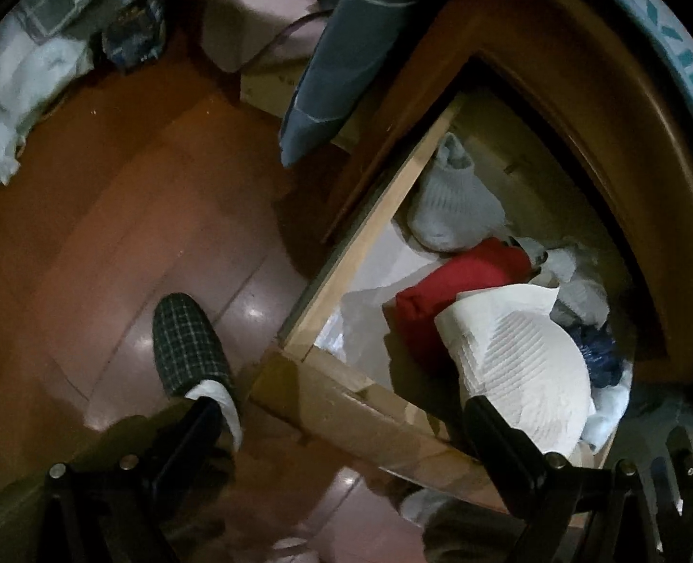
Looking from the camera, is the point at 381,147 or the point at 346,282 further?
the point at 381,147

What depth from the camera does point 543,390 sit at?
0.111m

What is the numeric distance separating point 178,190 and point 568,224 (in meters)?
0.592

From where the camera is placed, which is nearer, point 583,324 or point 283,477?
point 583,324

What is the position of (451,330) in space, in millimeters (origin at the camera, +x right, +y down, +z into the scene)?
(49, 22, 131)

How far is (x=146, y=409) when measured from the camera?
1.189ft

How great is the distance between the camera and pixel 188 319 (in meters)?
0.363

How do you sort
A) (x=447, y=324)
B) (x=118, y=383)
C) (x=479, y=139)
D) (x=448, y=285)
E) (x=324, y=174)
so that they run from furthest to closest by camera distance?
1. (x=324, y=174)
2. (x=118, y=383)
3. (x=479, y=139)
4. (x=448, y=285)
5. (x=447, y=324)

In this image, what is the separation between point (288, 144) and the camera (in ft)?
0.875

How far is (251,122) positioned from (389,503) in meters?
0.775

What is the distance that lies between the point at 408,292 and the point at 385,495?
460 mm

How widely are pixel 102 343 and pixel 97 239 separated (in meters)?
0.186

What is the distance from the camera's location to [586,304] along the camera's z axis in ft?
0.706

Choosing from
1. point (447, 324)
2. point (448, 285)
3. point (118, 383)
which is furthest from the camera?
point (118, 383)

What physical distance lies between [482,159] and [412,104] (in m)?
0.143

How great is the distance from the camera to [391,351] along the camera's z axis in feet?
0.707

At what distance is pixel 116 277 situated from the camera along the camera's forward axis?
38.7 centimetres

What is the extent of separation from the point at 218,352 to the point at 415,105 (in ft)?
1.193

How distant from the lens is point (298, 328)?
0.435ft

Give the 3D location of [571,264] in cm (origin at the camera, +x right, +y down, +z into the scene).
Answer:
(21.4, -2.2, 22.2)

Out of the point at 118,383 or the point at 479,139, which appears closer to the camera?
the point at 479,139

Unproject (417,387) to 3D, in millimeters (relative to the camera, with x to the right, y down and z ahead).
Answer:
(55, 80, 212)

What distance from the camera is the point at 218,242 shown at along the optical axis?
44.5 cm
